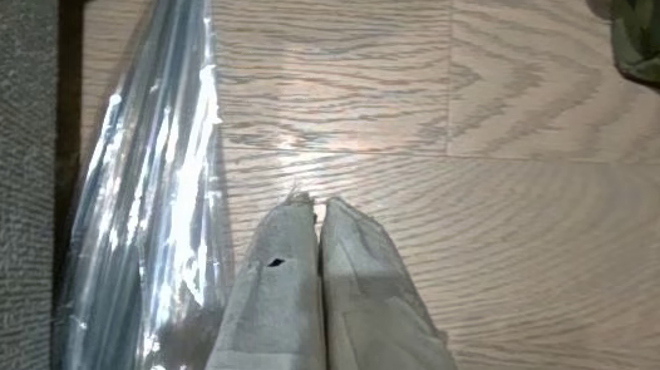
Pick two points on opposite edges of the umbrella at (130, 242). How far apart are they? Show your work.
Physical span ≈ 11.1 cm
Edge pixels: (72, 232), (230, 260)
Span in pixels = √((230 - 72)² + (260 - 232)²) = 160 px
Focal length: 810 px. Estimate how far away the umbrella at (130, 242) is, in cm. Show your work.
Distance from the camera = focal length · physical span / span in pixels = 810 · 11.1 / 160 = 56.2 cm
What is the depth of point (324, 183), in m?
0.591
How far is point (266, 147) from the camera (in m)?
0.592
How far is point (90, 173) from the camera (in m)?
0.560
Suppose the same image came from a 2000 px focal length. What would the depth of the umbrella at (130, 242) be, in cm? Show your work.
Distance from the camera = focal length · physical span / span in pixels = 2000 · 11.1 / 160 = 138.8 cm
